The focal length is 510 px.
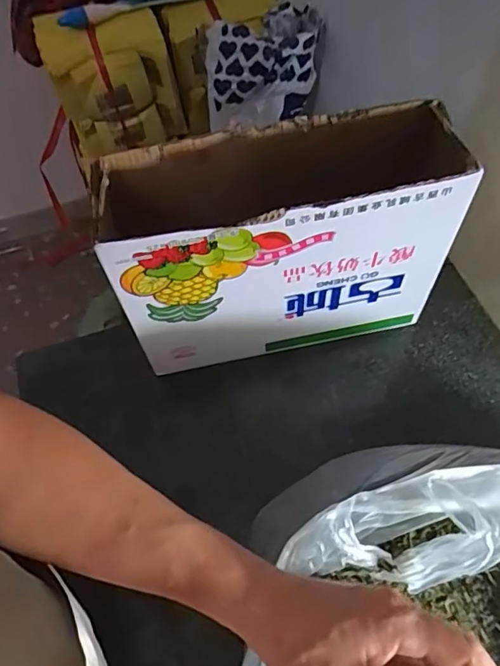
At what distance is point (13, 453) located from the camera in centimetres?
29.4

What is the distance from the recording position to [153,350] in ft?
1.933

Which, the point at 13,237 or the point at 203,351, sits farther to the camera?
the point at 13,237

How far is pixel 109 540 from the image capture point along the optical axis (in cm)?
29.3

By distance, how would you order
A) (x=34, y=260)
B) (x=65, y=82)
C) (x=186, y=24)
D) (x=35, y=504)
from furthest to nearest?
(x=34, y=260) > (x=186, y=24) > (x=65, y=82) > (x=35, y=504)

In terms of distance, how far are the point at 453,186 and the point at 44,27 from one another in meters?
0.970

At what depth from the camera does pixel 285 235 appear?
1.511 feet

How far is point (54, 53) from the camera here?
96.1cm

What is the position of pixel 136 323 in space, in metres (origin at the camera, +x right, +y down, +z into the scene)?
(-0.119, -0.010, 0.534)

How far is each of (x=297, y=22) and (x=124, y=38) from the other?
1.089 ft

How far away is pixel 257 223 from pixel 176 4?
34.23 inches

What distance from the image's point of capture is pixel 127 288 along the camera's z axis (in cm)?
48.0

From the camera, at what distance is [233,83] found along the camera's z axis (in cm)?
86.8

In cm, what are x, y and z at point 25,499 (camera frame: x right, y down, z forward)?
(-12.8, 9.5, 28.8)

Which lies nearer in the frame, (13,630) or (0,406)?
(13,630)

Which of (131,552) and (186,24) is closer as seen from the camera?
(131,552)

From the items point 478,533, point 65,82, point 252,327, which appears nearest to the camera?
point 478,533

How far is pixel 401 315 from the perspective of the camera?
0.643 m

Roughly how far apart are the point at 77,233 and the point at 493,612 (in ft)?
5.683

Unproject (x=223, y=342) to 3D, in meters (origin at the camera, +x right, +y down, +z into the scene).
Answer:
(-0.032, 0.011, 0.611)

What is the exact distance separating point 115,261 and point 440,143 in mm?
353

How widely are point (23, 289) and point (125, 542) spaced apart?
1.567 m

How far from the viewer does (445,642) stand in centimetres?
26.8
